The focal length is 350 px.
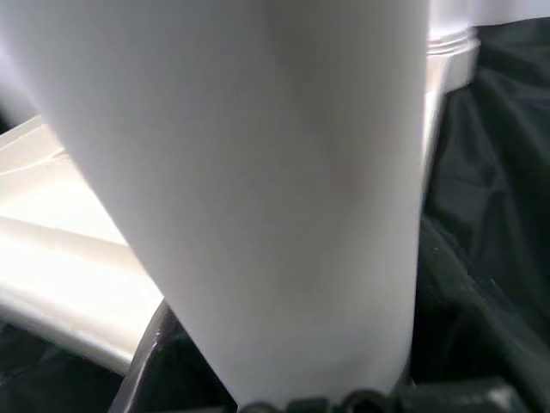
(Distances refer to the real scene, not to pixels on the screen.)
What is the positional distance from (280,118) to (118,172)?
0.03m

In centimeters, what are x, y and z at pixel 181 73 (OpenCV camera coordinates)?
(-1.2, -1.7, 4.4)

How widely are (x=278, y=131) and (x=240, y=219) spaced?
1.6 centimetres

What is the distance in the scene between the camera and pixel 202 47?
4.2 centimetres

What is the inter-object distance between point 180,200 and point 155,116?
1.4 cm

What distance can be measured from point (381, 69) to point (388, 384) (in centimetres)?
5.3

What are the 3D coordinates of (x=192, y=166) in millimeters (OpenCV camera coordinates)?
(-12, -5, 51)

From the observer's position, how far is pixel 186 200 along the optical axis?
0.06 meters

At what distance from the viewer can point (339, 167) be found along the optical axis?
5.1 centimetres

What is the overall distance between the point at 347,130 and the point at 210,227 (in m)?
0.03

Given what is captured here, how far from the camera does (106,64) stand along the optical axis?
45 millimetres

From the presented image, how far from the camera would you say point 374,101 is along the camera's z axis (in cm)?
5.0

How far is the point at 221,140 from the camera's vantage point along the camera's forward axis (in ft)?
0.16

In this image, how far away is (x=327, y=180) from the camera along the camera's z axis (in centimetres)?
5.2

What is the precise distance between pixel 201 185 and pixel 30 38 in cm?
2.9

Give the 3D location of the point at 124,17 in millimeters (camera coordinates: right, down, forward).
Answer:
(-18, -22, 41)

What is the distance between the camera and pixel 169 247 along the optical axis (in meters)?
0.06

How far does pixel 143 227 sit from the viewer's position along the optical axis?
0.196ft
